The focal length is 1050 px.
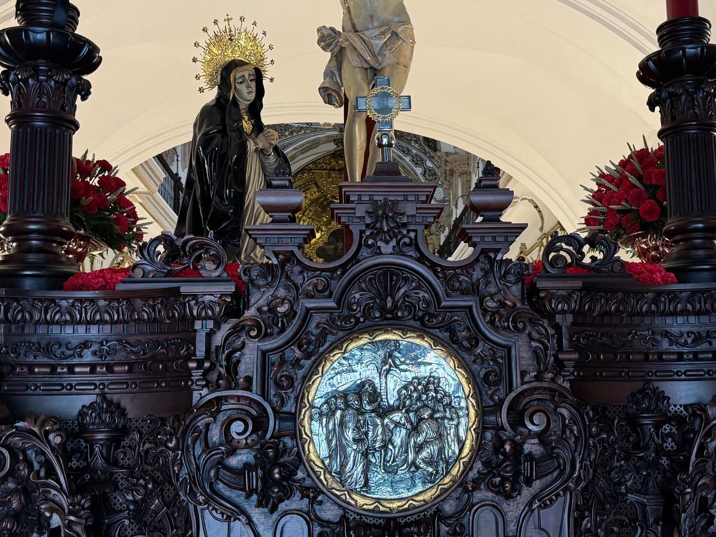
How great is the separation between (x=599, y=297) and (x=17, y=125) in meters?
1.30

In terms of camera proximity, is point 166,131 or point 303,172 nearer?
point 166,131

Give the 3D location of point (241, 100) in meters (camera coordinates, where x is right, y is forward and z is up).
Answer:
(-0.37, 3.40, 0.54)

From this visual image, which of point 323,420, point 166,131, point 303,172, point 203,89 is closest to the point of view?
point 323,420

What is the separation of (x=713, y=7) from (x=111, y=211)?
18.1 feet

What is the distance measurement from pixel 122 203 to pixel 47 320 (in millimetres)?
1085

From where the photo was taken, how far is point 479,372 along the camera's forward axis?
6.78 feet

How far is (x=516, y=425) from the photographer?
203 centimetres

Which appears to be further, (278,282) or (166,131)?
(166,131)

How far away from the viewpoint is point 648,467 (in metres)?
2.13

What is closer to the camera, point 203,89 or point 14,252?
point 14,252

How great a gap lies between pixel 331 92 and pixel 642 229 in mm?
1023

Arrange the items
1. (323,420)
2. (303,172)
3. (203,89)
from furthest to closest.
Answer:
1. (303,172)
2. (203,89)
3. (323,420)

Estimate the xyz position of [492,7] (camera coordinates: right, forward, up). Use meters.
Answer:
(1.16, 8.98, 2.25)

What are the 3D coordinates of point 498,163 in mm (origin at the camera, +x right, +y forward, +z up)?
(1597, 11873, 1197)

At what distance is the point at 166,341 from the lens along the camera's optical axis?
2107mm

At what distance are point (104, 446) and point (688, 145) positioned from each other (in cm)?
144

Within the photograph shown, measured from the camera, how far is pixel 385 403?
6.69 ft

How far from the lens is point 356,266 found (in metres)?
2.08

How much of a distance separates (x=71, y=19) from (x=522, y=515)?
145 centimetres

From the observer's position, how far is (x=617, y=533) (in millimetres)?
2094

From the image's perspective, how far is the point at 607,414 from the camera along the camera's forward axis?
2146 millimetres

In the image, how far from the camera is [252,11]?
957 cm
